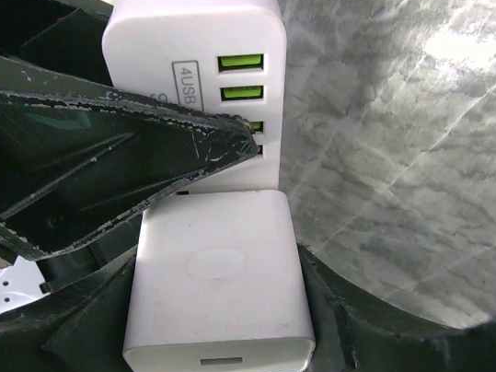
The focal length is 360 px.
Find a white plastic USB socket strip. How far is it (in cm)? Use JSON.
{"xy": [203, 48], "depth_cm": 9.2}
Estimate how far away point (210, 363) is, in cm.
10.3
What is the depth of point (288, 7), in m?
0.13
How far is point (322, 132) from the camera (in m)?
0.15
